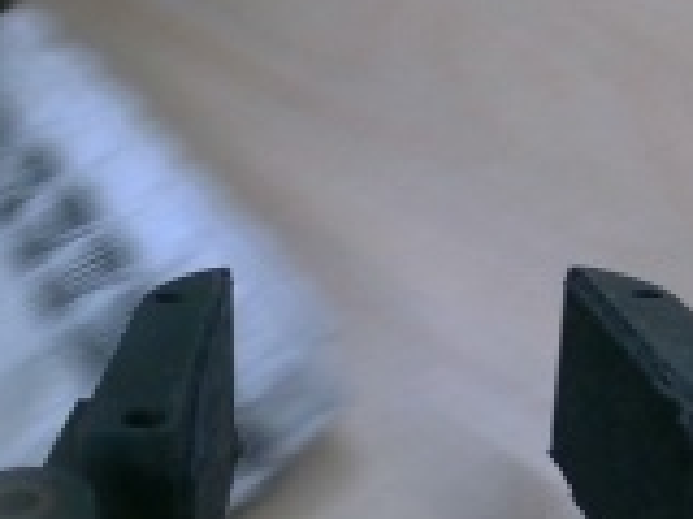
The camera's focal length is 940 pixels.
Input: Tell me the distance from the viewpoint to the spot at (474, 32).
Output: roughly 17.4 centimetres
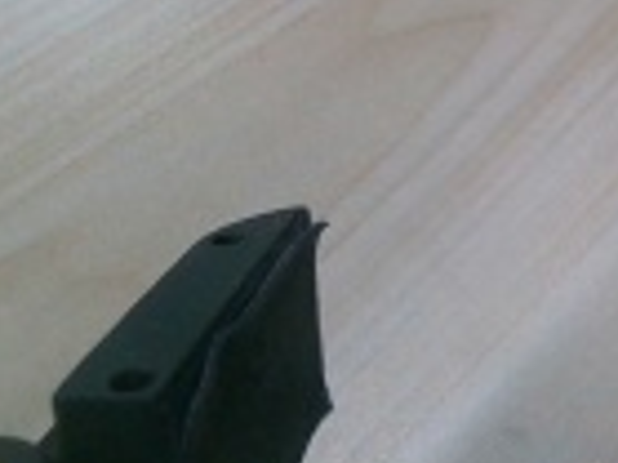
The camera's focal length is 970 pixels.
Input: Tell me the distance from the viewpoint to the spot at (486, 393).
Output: roughly 14.8 centimetres
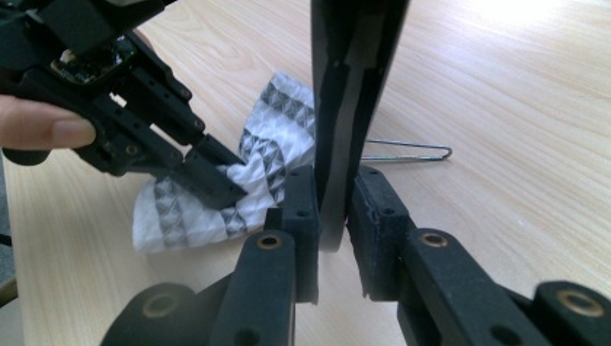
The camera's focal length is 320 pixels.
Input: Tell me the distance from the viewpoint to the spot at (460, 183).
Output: roughly 20.8 centimetres
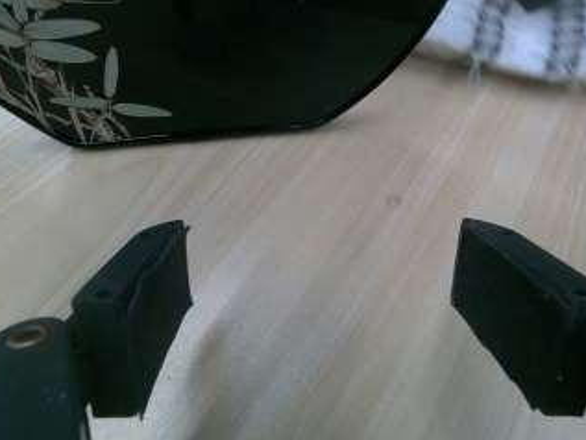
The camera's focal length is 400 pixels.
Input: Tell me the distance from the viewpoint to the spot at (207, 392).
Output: roughly 12.0 centimetres
